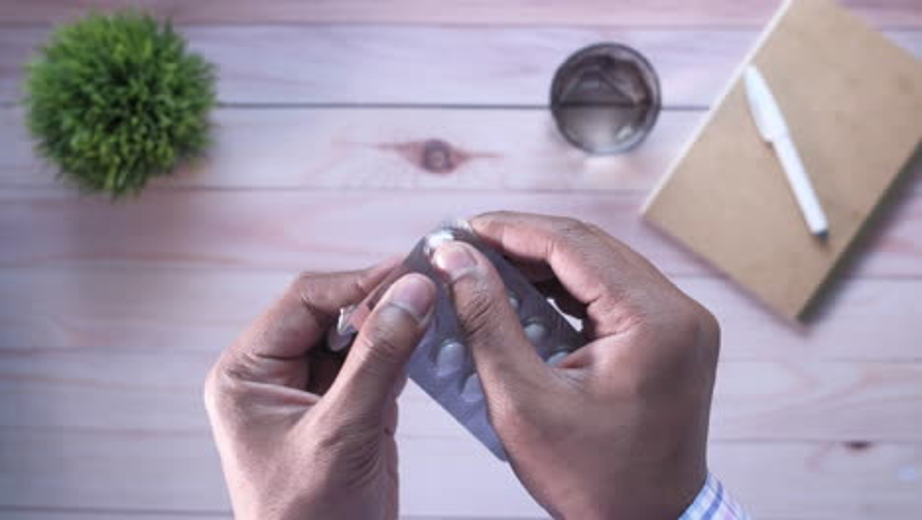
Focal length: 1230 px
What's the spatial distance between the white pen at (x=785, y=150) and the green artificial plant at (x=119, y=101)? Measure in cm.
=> 48.6 centimetres
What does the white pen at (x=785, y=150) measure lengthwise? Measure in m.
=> 0.137 metres
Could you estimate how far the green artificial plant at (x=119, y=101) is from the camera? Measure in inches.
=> 34.1 inches
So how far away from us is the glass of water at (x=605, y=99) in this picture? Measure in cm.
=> 93.3 centimetres
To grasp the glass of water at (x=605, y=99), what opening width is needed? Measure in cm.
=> 8.3 centimetres
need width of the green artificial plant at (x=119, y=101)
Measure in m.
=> 0.132 metres
